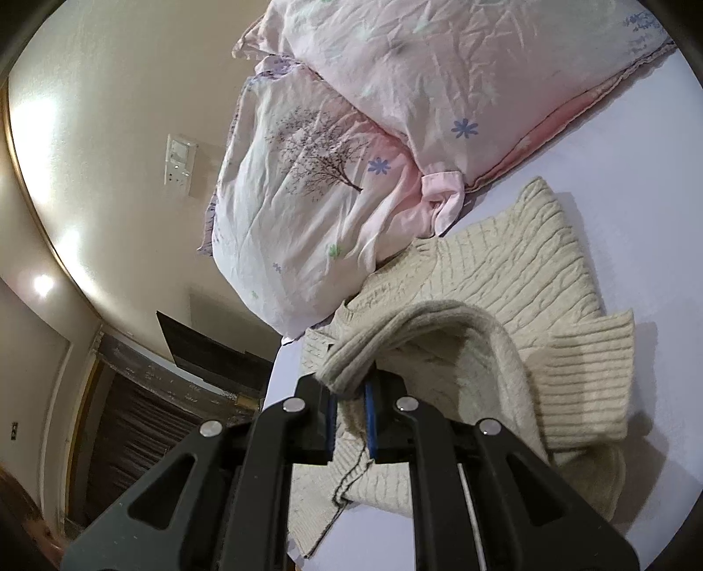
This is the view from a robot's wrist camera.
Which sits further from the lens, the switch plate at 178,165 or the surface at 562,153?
The switch plate at 178,165.
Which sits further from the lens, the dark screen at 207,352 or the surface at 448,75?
The dark screen at 207,352.
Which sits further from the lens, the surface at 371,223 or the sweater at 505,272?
The surface at 371,223.
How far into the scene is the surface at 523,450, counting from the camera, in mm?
55mm.
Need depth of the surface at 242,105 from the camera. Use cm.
30.8cm.
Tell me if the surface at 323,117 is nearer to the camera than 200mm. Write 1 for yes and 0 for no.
0
